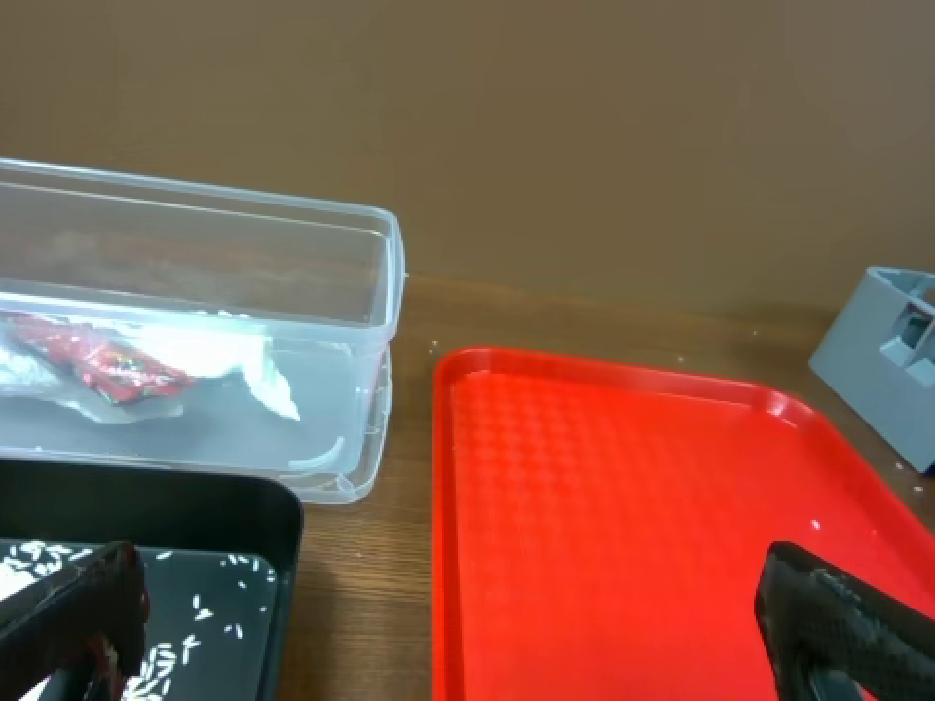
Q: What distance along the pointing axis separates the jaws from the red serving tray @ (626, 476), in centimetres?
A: roughly 25.4 centimetres
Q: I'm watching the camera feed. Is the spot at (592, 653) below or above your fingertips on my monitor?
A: below
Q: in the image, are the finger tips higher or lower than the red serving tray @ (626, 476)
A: lower
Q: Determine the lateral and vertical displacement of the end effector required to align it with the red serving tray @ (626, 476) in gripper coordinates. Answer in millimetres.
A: right by 107 millimetres and down by 173 millimetres
